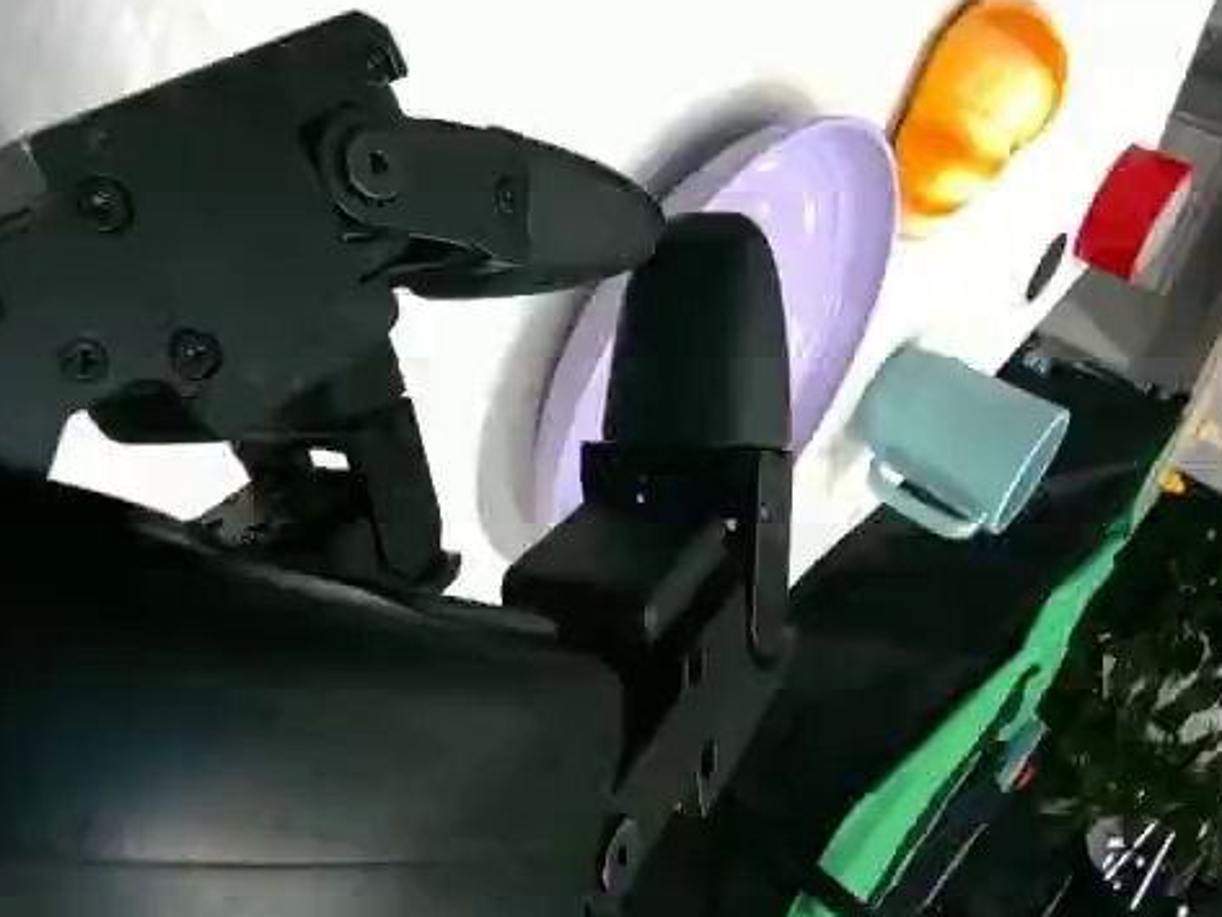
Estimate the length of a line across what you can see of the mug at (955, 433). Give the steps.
Real size: about 9.3 cm
Edge pixels: (912, 520), (985, 374)
Size in the image = sqrt((985 - 912)^2 + (520 - 374)^2) = 163 px
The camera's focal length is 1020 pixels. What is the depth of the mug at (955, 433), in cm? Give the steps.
Depth = focal length * real size / size in the image = 1020 * 9.3 / 163 = 58.2 cm
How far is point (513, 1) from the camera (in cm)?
23.1
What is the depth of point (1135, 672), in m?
4.047
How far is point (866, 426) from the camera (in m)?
0.588
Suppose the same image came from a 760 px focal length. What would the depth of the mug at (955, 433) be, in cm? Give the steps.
Depth = focal length * real size / size in the image = 760 * 9.3 / 163 = 43.4 cm
